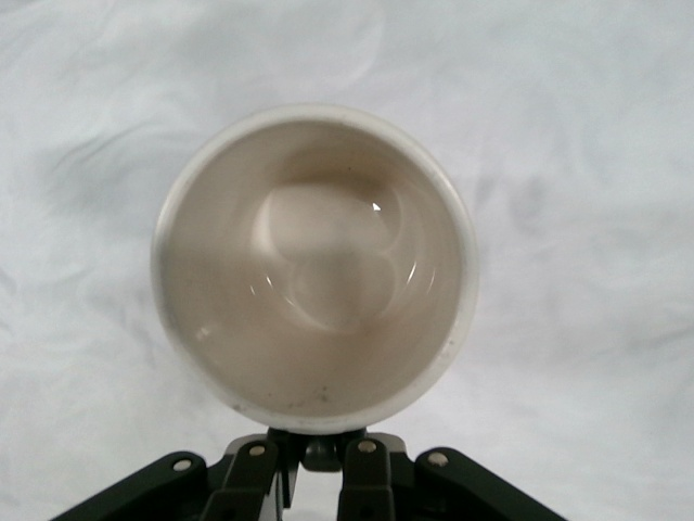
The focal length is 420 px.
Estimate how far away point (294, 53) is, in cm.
29.2
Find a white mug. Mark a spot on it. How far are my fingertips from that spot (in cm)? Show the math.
Where the fingertips would meet: pixel (321, 415), depth ≈ 16.4 cm
White mug: pixel (315, 254), depth ≈ 20.2 cm
Forward = object depth − fingertip depth = 20.2 − 16.4 = 3.8 cm
Right of the fingertips ≈ -0.6 cm
Down from the fingertips ≈ -6.3 cm
Distance = √(forward² + right² + down²) = √(3.8² + (-0.6)² + (-6.3)²) = 7.4 cm
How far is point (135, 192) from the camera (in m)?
0.325
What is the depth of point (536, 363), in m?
0.291
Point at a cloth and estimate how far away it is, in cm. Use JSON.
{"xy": [553, 107], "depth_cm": 27.2}
